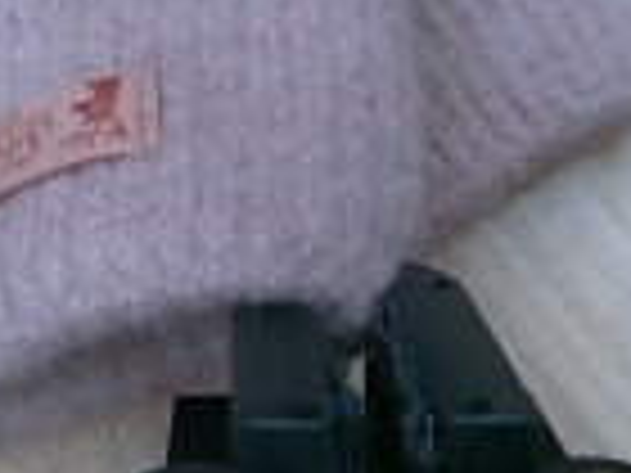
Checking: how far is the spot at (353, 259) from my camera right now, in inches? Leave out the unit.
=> 3.6
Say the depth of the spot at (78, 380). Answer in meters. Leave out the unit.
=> 0.106
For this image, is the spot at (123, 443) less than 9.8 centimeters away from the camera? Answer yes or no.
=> no
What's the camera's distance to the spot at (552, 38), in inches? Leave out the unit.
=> 5.1
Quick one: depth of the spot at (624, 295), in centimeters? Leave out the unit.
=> 14.2
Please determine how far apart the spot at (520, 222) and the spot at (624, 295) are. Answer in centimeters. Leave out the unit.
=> 1.8
